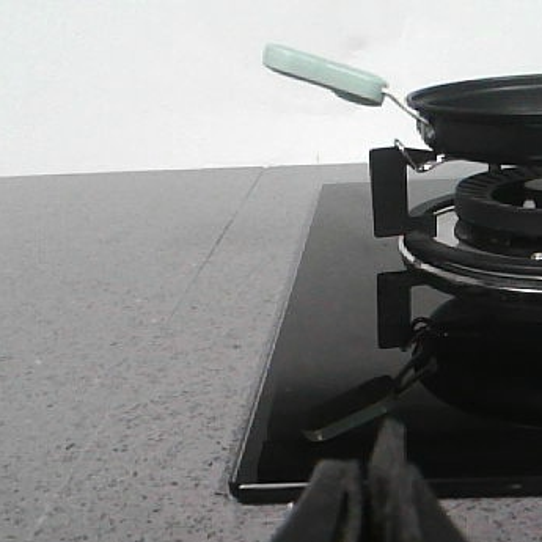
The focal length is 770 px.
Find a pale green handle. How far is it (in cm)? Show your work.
Pixel: (362, 87)
Endpoints: (264, 56), (383, 94)
Size in the image = sqrt((383 - 264)^2 + (94 - 56)^2) = 125 px
Real size ≈ 6.1 cm
Depth = focal length * real size / size in the image = 770 * 6.1 / 125 = 37.6 cm
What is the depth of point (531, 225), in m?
0.40
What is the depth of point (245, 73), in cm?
68.0
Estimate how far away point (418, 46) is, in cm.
66.9
